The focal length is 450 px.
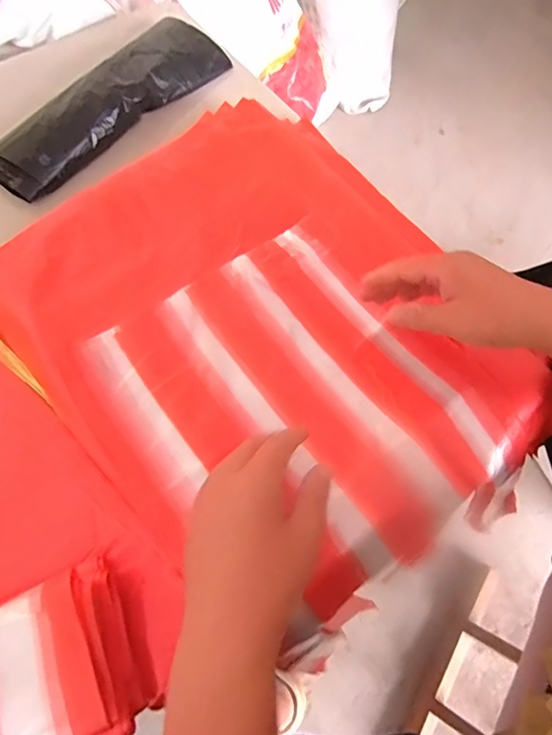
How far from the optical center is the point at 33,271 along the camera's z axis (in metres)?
0.47

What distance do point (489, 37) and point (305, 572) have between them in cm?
177.1

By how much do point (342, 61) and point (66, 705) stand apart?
133.3cm

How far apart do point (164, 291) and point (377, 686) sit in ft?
2.22

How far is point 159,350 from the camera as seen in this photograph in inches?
17.22

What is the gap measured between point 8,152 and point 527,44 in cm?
157.7

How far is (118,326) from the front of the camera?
43.8cm

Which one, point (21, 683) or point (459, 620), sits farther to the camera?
point (459, 620)

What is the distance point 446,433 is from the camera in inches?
15.72

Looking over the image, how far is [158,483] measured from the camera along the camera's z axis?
39.8 cm

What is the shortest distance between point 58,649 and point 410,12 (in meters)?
1.85

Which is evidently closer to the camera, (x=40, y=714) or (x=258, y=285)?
(x=40, y=714)

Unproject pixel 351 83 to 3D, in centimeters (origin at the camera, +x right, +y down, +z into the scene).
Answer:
(20.1, -75.7, 117.4)

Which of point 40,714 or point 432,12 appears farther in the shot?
point 432,12

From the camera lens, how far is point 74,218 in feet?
1.60

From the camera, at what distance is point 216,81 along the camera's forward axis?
0.63 meters

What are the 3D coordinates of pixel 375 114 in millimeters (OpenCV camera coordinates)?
(281, -712, 1237)

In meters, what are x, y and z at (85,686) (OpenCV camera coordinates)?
(-0.126, 0.212, 0.316)

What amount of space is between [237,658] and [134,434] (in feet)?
0.70

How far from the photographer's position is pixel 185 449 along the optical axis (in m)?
0.41

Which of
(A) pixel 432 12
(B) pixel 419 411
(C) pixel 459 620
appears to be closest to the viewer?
(B) pixel 419 411

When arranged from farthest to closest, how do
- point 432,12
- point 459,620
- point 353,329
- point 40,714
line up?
point 432,12
point 459,620
point 353,329
point 40,714

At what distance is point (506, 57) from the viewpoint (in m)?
1.40
